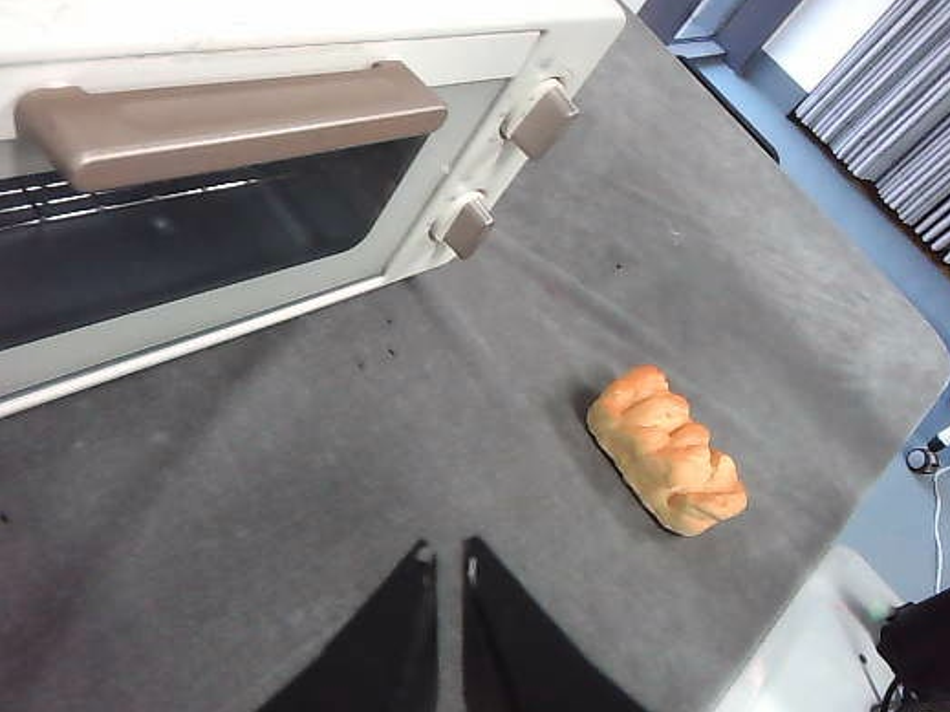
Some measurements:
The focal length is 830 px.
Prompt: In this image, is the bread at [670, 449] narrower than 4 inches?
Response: Yes.

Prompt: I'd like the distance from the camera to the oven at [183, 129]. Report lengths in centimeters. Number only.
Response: 21.5

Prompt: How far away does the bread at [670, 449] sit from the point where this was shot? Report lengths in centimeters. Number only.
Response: 48.3

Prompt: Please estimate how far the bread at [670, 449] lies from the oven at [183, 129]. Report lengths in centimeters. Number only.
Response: 35.0

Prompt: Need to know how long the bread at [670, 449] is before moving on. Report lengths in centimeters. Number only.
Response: 10.3

